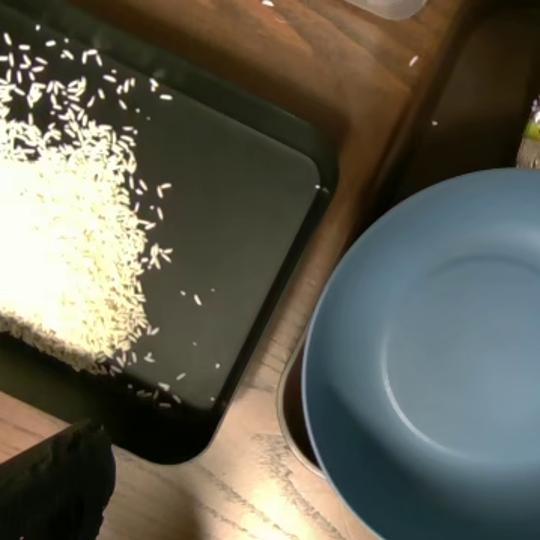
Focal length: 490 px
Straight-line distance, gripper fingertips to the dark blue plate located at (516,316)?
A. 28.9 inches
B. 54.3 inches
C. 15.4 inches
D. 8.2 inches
D

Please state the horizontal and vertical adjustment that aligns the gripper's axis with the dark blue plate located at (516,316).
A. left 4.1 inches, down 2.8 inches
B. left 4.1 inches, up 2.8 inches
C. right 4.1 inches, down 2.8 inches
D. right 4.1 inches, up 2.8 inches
C

